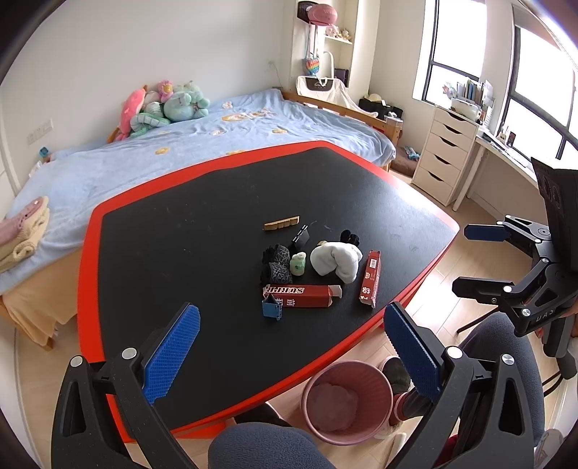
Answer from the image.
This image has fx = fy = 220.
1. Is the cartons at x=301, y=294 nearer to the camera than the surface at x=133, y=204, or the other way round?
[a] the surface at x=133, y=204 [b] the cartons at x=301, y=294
[b] the cartons at x=301, y=294
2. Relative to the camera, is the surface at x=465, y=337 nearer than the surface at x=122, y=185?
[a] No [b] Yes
[a] No
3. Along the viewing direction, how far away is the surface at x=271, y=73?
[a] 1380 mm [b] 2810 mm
[a] 1380 mm
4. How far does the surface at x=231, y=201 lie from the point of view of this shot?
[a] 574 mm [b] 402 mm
[b] 402 mm
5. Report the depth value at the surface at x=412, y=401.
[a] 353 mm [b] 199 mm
[a] 353 mm
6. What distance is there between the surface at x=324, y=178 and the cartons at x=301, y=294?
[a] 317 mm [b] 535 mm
[a] 317 mm
